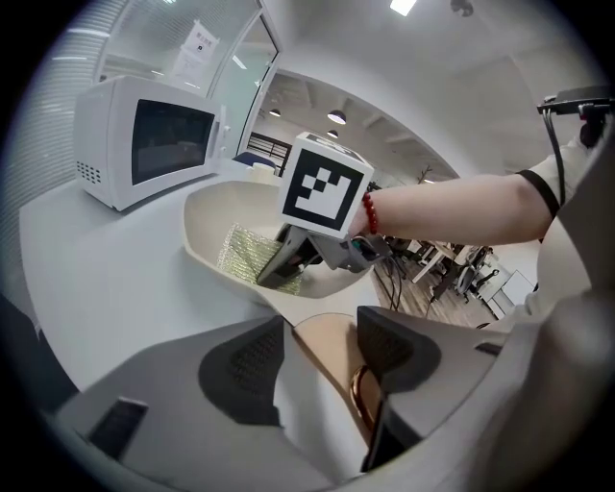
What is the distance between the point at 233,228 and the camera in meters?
0.18

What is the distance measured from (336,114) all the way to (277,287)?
170.71 inches

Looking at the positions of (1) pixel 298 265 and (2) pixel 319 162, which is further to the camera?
(1) pixel 298 265

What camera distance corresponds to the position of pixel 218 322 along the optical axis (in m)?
0.14

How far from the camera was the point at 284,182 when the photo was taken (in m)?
0.10

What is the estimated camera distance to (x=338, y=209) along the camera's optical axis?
11.5 centimetres

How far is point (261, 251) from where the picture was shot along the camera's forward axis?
193mm

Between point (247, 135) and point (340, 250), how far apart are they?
267.2cm

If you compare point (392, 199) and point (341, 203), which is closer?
point (341, 203)

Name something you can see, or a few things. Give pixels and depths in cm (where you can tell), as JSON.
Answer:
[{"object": "pan wall", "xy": [208, 231]}, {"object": "scrubber", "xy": [238, 253], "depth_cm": 18.1}]

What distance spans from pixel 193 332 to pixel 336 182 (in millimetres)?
217

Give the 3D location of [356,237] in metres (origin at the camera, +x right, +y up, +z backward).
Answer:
(0.049, 0.004, -0.177)

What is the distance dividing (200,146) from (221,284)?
427 millimetres

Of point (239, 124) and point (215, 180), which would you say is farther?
point (239, 124)

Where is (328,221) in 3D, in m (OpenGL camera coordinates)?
(0.009, 0.016, -0.120)

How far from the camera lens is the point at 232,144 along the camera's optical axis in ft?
5.57

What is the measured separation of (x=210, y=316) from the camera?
0.473 ft

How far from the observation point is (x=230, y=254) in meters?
0.18
